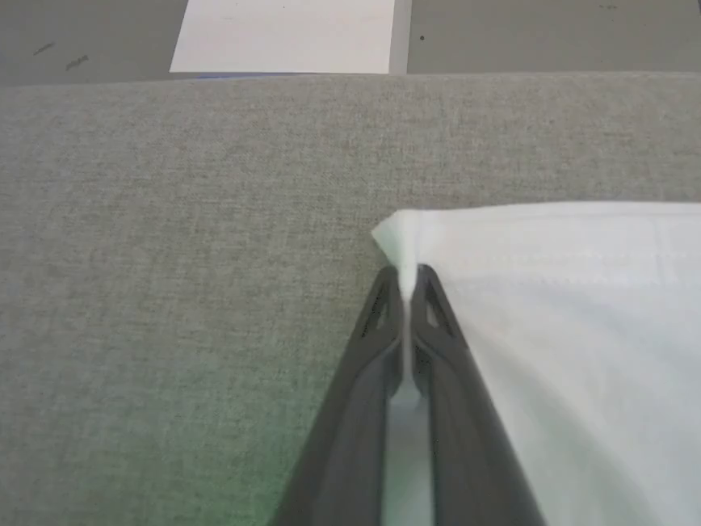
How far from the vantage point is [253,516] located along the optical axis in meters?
0.09

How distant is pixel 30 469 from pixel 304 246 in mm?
91

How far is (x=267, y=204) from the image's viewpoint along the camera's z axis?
0.12 m

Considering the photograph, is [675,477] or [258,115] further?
[258,115]

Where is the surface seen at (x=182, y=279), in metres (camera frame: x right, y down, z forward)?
(-0.046, 0.005, 0.115)

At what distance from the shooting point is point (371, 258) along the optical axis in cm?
10.9

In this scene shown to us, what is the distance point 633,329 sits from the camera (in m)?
0.09

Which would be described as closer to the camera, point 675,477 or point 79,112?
point 675,477

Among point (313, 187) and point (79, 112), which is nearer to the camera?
point (313, 187)

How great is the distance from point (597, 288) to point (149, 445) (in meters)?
0.12

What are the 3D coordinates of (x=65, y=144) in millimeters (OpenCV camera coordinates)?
(-97, -41, 142)

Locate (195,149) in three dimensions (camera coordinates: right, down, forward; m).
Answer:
(-0.050, -0.036, 0.131)

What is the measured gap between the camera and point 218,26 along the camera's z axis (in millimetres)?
419

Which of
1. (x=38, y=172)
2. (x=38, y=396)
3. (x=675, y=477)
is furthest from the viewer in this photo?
(x=38, y=172)

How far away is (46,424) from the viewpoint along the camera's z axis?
11.1 cm

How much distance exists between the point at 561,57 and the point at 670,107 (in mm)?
487

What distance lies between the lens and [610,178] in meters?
0.11

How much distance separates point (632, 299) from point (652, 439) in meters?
0.03

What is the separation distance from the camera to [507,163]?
114 millimetres

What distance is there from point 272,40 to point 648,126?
38.3 centimetres

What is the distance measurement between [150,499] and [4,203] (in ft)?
0.35

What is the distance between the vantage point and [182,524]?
9.8 centimetres

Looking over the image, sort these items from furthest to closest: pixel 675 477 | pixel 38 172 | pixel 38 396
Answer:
pixel 38 172, pixel 38 396, pixel 675 477
